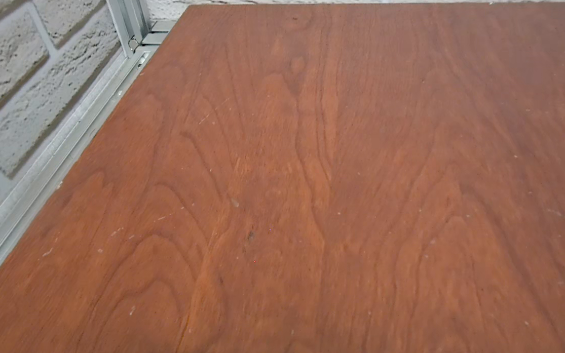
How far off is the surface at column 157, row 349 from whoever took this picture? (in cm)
14.9

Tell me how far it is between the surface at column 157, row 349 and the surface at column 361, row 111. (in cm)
20.2

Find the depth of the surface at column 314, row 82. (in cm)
29.2

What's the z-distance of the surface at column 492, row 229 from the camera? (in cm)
19.5

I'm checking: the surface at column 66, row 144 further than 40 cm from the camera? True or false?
false

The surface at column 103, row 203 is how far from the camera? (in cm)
21.2

